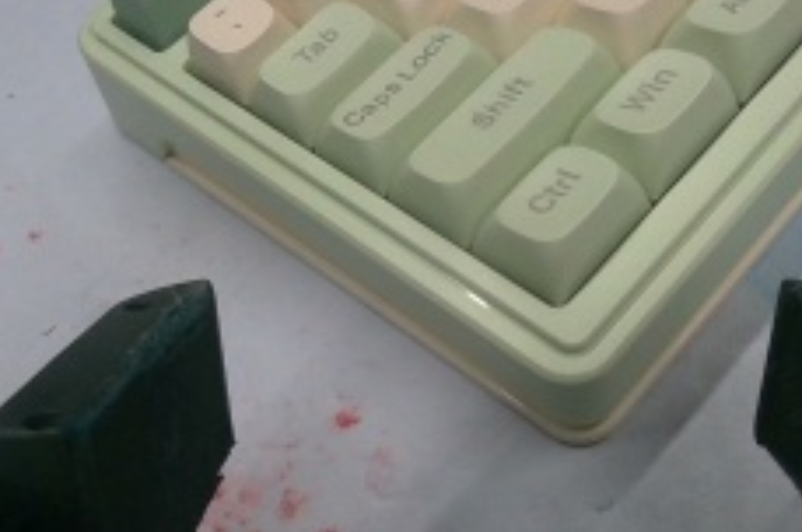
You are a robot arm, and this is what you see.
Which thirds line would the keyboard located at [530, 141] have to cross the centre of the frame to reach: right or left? left
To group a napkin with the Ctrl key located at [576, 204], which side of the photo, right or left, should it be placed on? right
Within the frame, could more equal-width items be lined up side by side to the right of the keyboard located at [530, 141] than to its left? no
